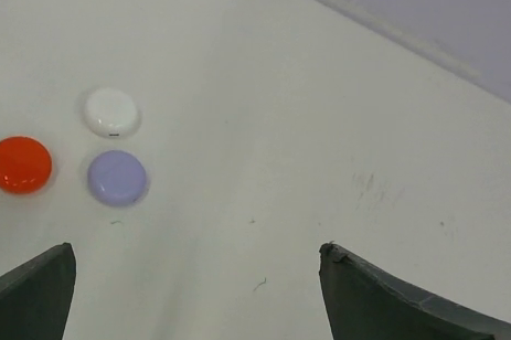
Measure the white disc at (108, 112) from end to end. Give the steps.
Actual span: about 4.7 cm
Opposite edges: (84, 112), (138, 112)
Span in pixels = 138 - 84 = 54 px
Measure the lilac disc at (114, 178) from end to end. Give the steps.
Actual span: about 4.8 cm
Opposite edges: (87, 178), (146, 178)
Span in pixels = 146 - 87 = 59 px
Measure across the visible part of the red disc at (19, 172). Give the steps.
Actual span: about 4.8 cm
Opposite edges: (19, 136), (19, 194)
Span in pixels = 194 - 136 = 58 px
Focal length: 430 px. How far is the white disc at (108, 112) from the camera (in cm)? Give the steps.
Distance = focal length * actual span / span in pixels = 430 * 4.7 / 54 = 37.4 cm
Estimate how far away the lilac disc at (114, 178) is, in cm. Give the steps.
Distance = focal length * actual span / span in pixels = 430 * 4.8 / 59 = 35.0 cm
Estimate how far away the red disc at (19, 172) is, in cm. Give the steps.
Distance = focal length * actual span / span in pixels = 430 * 4.8 / 58 = 35.6 cm
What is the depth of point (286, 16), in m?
0.528
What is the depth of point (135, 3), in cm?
46.4
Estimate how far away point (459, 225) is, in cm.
47.7
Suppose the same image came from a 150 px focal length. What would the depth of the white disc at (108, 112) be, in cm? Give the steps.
Distance = focal length * actual span / span in pixels = 150 * 4.7 / 54 = 13.1 cm
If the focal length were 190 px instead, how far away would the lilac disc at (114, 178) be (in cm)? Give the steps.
Distance = focal length * actual span / span in pixels = 190 * 4.8 / 59 = 15.5 cm
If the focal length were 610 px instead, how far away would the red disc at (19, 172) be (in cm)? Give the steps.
Distance = focal length * actual span / span in pixels = 610 * 4.8 / 58 = 50.5 cm
